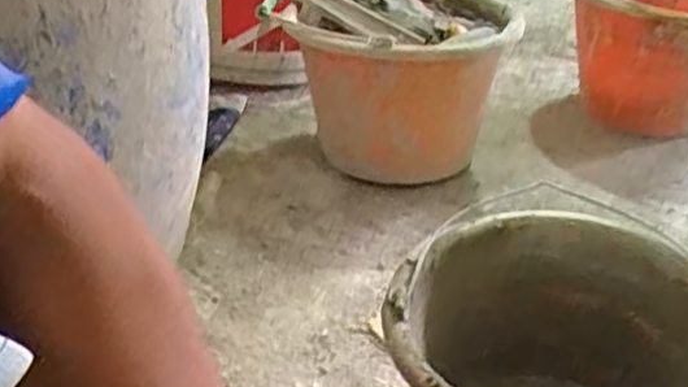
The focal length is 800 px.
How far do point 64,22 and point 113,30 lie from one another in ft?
0.13

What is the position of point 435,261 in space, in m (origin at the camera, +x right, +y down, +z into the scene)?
(0.069, 0.051, 0.601)

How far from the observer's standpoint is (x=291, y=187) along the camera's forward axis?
3.096ft

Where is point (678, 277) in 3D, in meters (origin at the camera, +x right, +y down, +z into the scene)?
(0.254, 0.064, 0.607)

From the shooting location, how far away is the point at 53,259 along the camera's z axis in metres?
0.28

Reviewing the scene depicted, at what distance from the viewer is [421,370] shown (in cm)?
49.8

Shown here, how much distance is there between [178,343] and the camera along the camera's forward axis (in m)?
0.30

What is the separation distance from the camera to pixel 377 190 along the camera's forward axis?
935 millimetres

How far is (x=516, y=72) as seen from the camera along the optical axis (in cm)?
124.1

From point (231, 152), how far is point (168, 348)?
711mm

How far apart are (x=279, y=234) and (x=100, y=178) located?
0.56 meters

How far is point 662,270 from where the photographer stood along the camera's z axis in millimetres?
614

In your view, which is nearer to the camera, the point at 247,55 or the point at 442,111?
the point at 442,111

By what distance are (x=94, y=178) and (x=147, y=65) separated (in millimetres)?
310

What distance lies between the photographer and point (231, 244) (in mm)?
855

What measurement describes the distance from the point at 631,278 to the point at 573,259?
4.7 centimetres

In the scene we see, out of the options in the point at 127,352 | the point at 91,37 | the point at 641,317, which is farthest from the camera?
the point at 641,317

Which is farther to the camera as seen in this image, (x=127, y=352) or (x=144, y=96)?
(x=144, y=96)

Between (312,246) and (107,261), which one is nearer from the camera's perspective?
(107,261)

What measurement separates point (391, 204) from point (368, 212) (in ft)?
0.12

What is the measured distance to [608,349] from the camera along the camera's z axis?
25.50 inches

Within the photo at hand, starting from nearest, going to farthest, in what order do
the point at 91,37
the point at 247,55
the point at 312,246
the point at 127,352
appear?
the point at 127,352 < the point at 91,37 < the point at 312,246 < the point at 247,55

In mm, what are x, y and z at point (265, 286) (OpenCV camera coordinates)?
(-78, 92, 801)
